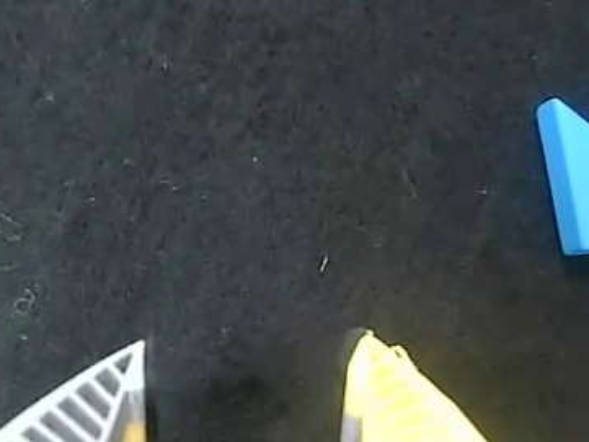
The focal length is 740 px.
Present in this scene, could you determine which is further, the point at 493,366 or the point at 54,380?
the point at 493,366

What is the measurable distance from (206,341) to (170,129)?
47 millimetres

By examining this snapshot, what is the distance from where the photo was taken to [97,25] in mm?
161

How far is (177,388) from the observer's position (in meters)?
0.151

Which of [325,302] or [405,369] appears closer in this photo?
[405,369]

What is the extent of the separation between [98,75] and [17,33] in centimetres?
2.0

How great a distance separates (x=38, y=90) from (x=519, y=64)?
0.358 ft

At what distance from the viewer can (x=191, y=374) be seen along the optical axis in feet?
0.498

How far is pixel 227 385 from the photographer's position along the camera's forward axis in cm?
15.3

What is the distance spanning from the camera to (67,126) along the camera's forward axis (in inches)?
6.13

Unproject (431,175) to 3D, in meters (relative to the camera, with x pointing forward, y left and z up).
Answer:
(0.171, -0.030, 0.010)

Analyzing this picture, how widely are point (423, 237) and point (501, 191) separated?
0.021m

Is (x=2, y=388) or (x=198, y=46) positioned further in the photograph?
(x=198, y=46)

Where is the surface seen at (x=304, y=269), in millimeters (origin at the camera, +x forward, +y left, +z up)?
(161, -2, -11)

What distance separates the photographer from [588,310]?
17.3 cm

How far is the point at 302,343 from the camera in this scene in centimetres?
15.8

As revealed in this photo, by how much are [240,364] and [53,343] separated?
0.129 feet

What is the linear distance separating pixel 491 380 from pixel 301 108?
0.236ft

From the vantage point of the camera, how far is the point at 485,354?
0.546ft

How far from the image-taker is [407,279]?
166mm

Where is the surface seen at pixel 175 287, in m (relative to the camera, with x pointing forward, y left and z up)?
(0.154, 0.025, -0.014)
